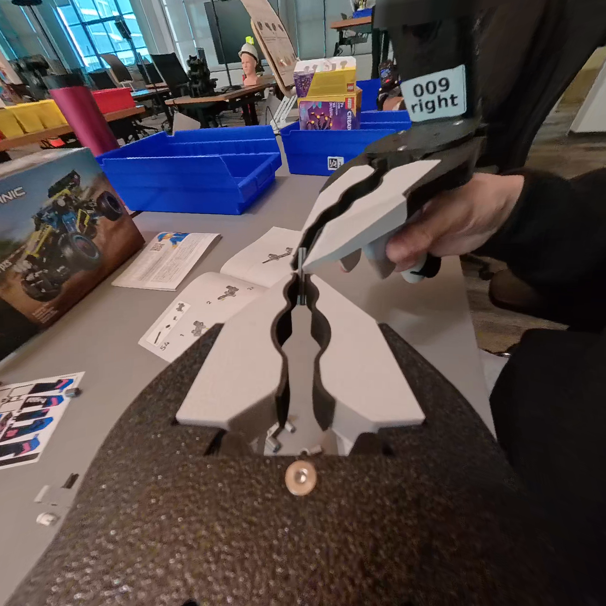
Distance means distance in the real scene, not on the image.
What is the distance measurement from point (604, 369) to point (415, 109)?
0.707ft

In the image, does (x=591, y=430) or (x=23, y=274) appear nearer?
(x=591, y=430)

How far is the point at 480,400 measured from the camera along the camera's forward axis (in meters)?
0.193

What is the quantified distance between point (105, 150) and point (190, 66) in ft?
10.212

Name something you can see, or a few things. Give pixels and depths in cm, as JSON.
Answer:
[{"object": "open instruction booklet", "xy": [210, 308], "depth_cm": 27.7}, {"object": "thin black axle", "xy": [302, 290], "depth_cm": 13.3}]

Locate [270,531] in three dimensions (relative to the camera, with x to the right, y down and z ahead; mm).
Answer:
(-5, 39, 43)

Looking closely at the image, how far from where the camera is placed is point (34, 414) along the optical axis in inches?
8.79

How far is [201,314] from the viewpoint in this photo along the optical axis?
0.274m

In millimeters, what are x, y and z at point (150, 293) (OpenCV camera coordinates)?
(-198, -12, 330)

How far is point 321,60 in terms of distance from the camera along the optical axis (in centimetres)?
52.9

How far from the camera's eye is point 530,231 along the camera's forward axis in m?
0.205

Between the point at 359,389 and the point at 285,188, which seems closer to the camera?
the point at 359,389

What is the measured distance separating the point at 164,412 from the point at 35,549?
201 mm

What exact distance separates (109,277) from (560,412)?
498mm

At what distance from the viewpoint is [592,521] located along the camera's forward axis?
12.2 cm

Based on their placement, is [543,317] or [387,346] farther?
[543,317]

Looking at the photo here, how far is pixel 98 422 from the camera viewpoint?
212 millimetres

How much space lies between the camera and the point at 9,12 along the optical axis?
421.2 cm
